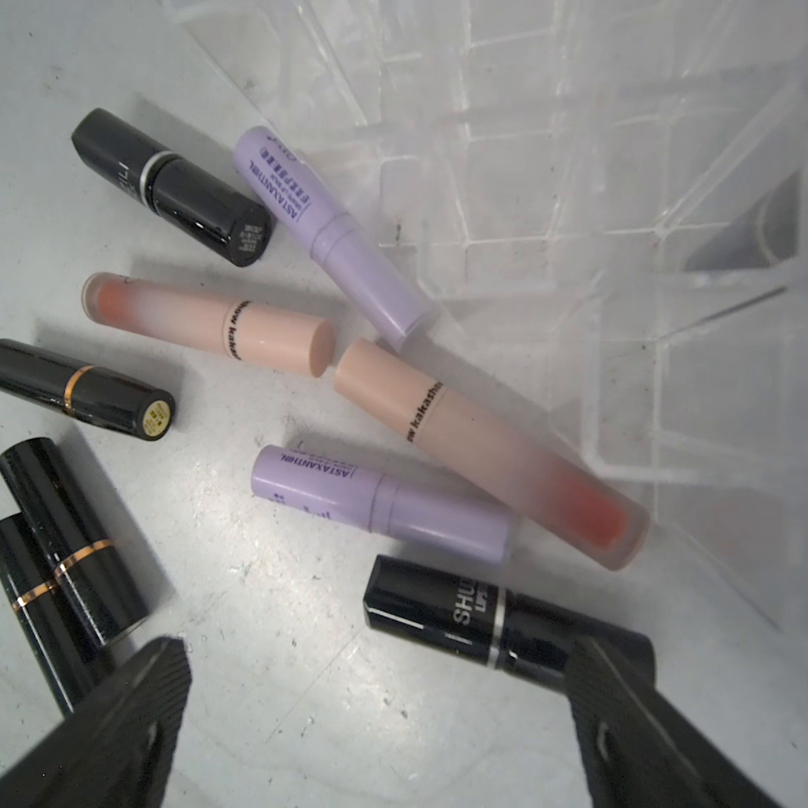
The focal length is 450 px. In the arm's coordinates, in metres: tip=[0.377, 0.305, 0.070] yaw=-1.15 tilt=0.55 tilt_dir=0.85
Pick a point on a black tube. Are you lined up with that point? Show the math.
Black tube: at (476, 615)
Going straight down, the gripper lands at: (408, 599)
Error right in the picture ≈ 0.018 m
Error up in the picture ≈ -0.003 m
Picture right, in the arm's axes = (cos(yaw), sin(yaw)) = (cos(-1.15), sin(-1.15)) = (0.408, -0.913)
Picture up, in the arm's axes = (-sin(yaw), cos(yaw)) = (0.913, 0.408)
Move = error right × picture right + error up × picture up = 0.018 × (0.408, -0.913) + (-0.003) × (0.913, 0.408) = (0.005, -0.018) m
New position = tip + move = (0.377, 0.305) + (0.005, -0.018) = (0.382, 0.287) m
Distance to move = √(0.005² + (-0.018)²) = 0.019 m
Lined up (within 0.02 m)? 0.019 < 0.02, so yes
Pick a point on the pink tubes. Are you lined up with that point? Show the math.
Pink tubes: at (231, 330)
Going straight down, the gripper lands at: (408, 599)
Error right in the picture ≈ -0.058 m
Error up in the picture ≈ 0.074 m
Picture right, in the arm's axes = (cos(yaw), sin(yaw)) = (cos(-1.15), sin(-1.15)) = (0.408, -0.913)
Picture up, in the arm's axes = (-sin(yaw), cos(yaw)) = (0.913, 0.408)
Move = error right × picture right + error up × picture up = -0.058 × (0.408, -0.913) + 0.074 × (0.913, 0.408) = (0.044, 0.083) m
New position = tip + move = (0.377, 0.305) + (0.044, 0.083) = (0.421, 0.388) m
Distance to move = √(0.044² + 0.083²) = 0.094 m
Lined up (within 0.02 m)? 0.094 ≥ 0.02, so no
